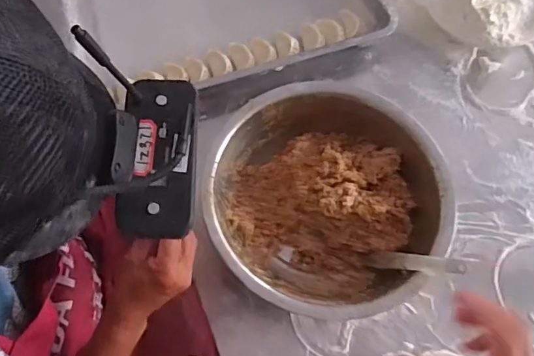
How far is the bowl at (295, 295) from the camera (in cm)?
62.7
